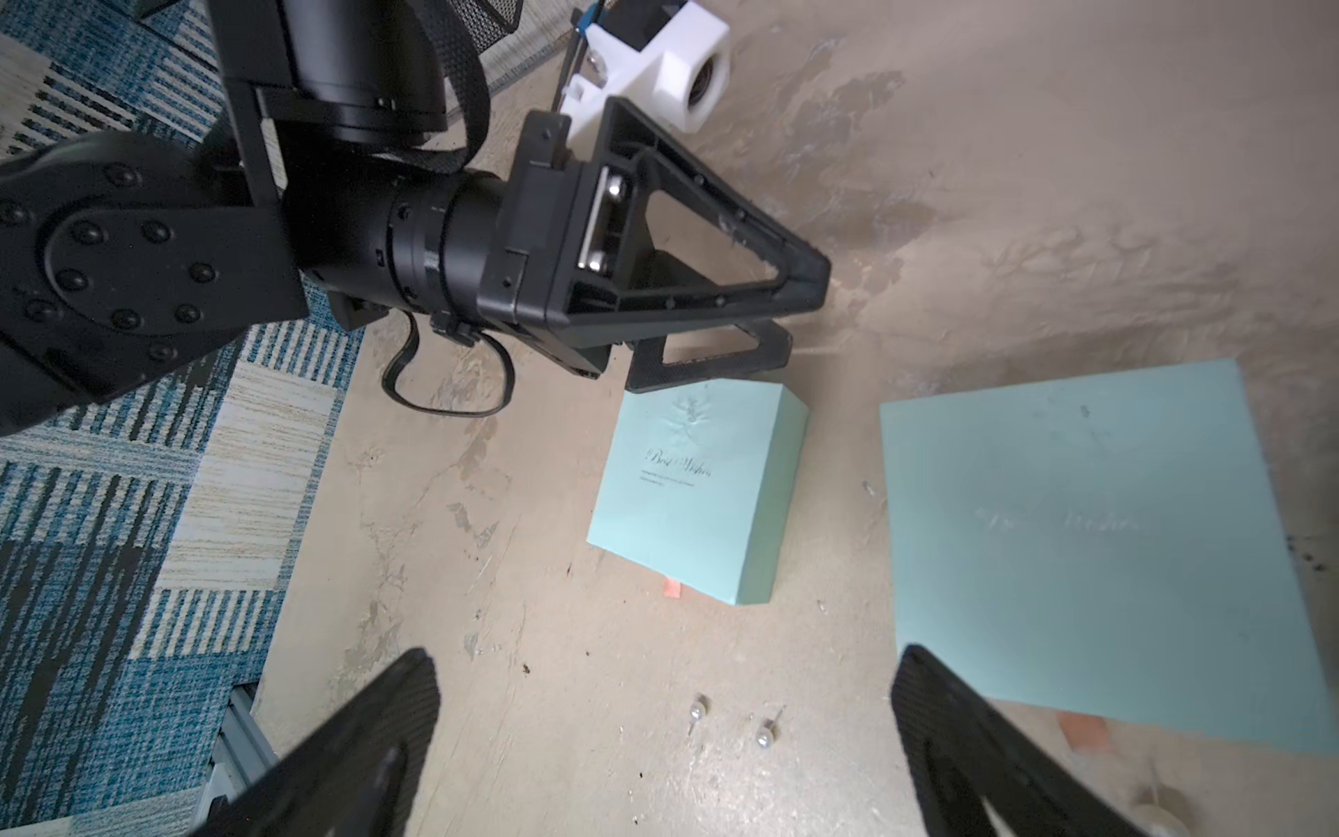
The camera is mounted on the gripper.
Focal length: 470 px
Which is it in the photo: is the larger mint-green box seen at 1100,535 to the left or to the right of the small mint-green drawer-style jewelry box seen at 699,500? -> Right
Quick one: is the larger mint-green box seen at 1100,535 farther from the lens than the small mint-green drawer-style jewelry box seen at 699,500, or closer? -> Closer
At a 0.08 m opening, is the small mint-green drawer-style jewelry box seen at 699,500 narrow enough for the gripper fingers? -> No
